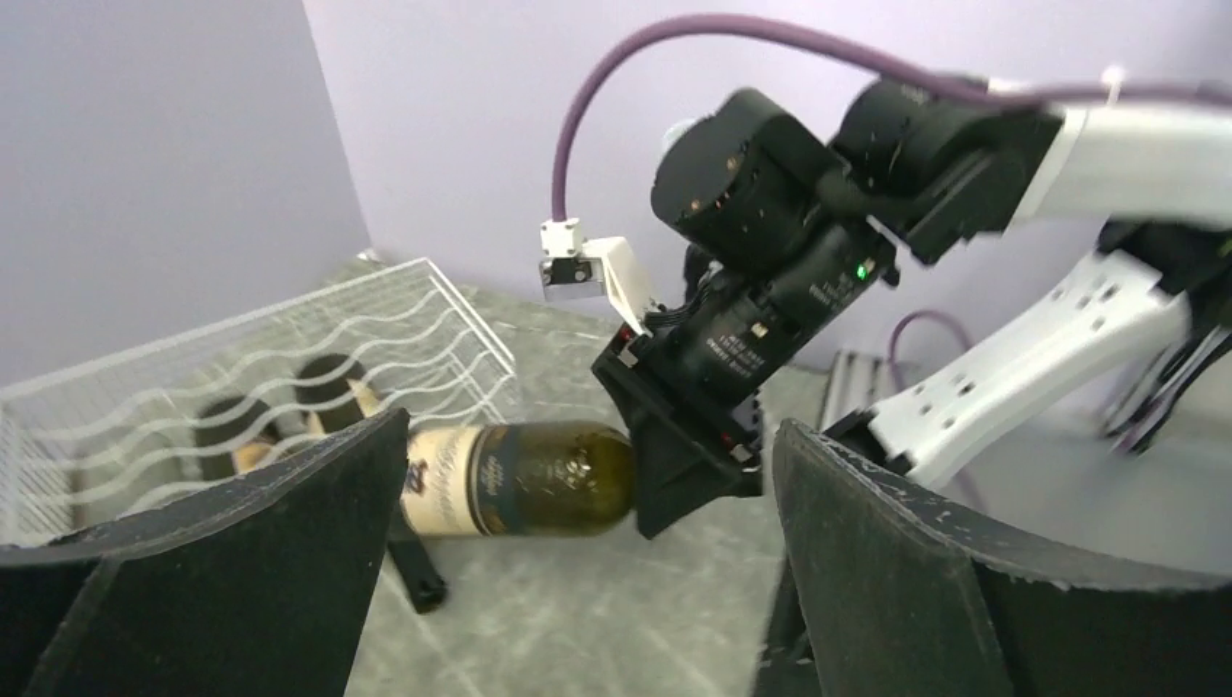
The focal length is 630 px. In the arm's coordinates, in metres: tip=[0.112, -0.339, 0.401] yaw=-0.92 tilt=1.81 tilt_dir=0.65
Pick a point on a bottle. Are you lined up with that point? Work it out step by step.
Bottle: at (509, 481)
Going straight down, the gripper lands: below the image
Gap right in the image ≈ -0.059 m
Gap up in the image ≈ 0.142 m
Image right, in the arm's axes = (cos(yaw), sin(yaw)) = (cos(-0.92), sin(-0.92)) = (0.606, -0.796)
Image up, in the arm's axes = (-sin(yaw), cos(yaw)) = (0.796, 0.606)
Move = gap right · image right + gap up · image up = -0.059 · (0.606, -0.796) + 0.142 · (0.796, 0.606) = (0.077, 0.133) m
New position = tip + move = (0.112, -0.339) + (0.077, 0.133) = (0.189, -0.206) m
Distance to move = √(0.077² + 0.133²) = 0.154 m
Lined up (within 0.02 m)? 0.154 ≥ 0.02, so no
